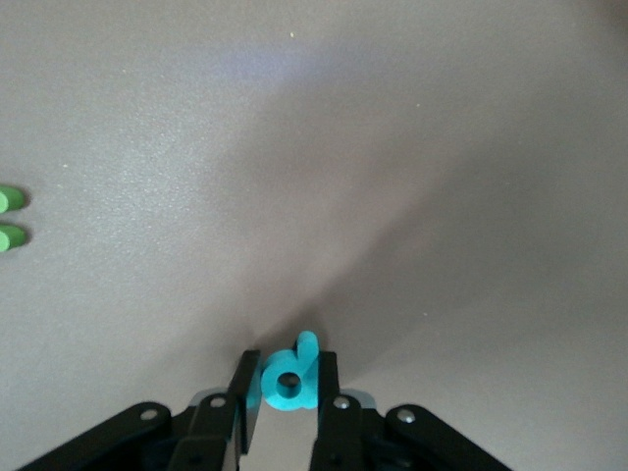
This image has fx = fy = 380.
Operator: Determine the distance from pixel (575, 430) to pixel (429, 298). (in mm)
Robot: 97 mm or so.
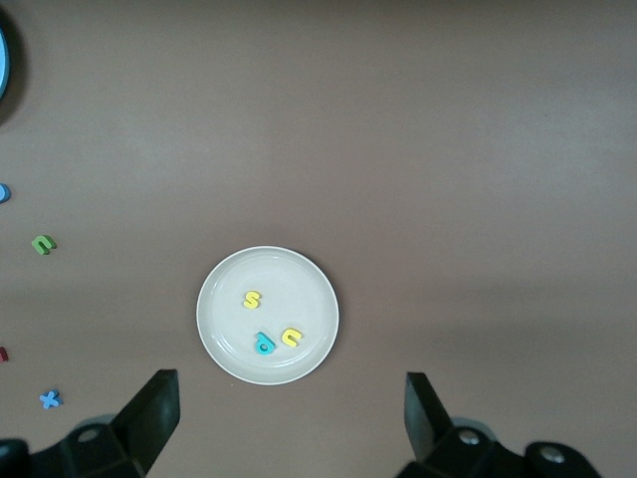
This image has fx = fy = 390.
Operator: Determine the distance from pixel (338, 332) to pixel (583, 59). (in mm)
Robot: 493 mm or so.
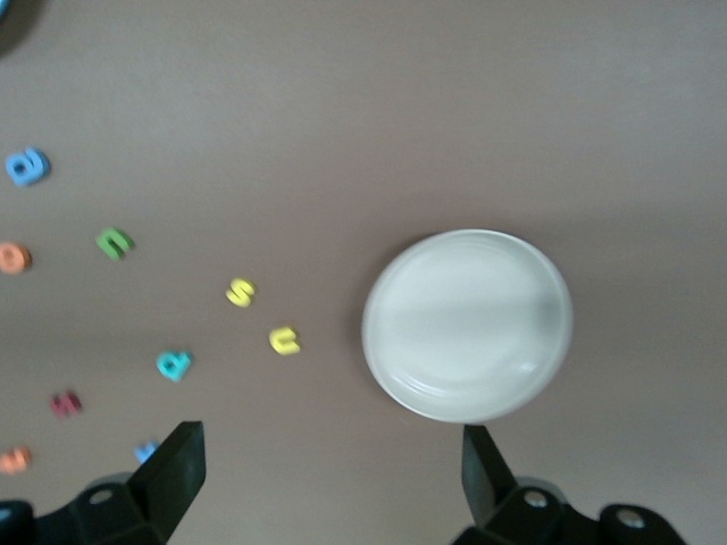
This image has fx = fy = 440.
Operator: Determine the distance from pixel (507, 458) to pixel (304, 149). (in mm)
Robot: 393 mm or so.
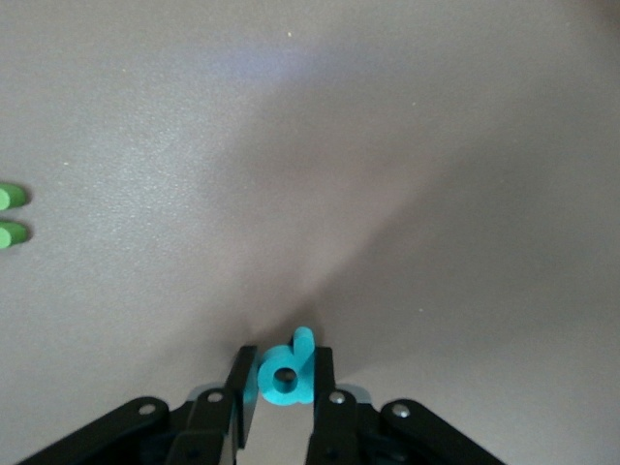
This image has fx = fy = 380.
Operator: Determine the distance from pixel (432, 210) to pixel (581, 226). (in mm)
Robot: 63 mm or so.
